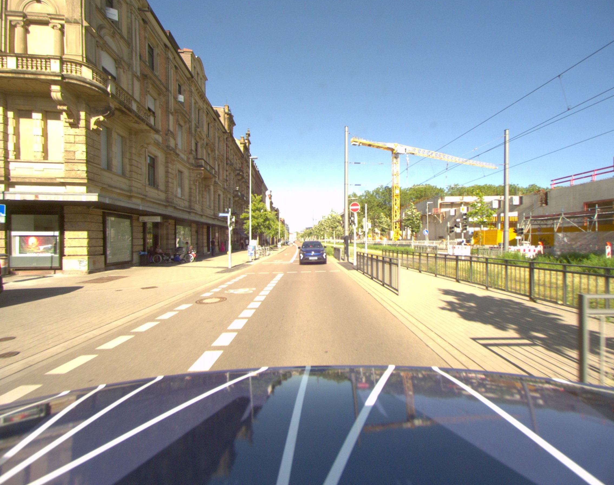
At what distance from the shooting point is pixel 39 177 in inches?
438

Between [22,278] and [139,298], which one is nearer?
[139,298]

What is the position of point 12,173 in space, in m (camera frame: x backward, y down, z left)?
(-11.05, -3.04, 13.07)

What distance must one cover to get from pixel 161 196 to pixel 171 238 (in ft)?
10.6

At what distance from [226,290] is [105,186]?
8.93 m

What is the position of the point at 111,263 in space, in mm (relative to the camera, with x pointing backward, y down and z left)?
(-12616, 1068, 9947)

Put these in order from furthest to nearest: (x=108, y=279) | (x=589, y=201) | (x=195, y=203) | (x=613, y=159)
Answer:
(x=613, y=159) → (x=589, y=201) → (x=195, y=203) → (x=108, y=279)

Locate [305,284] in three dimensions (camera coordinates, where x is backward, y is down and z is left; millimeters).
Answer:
(-9521, 1635, 61)

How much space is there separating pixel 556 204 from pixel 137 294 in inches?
1600

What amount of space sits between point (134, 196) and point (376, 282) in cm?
1423

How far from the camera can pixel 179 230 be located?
2083 centimetres

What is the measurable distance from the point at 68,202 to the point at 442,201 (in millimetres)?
59621

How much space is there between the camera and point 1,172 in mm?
10813

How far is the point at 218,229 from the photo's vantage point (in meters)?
30.3

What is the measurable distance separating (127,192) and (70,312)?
33.0 feet

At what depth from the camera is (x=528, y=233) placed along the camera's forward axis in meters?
28.4

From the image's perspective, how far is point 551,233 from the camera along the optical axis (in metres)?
25.7

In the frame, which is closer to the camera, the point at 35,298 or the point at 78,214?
the point at 35,298

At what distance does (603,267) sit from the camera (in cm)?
1053

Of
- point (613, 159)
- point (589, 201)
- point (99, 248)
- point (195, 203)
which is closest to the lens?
point (99, 248)

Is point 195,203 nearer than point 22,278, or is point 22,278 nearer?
point 22,278

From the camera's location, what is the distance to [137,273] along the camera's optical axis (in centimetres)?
1262

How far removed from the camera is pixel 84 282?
33.2 ft
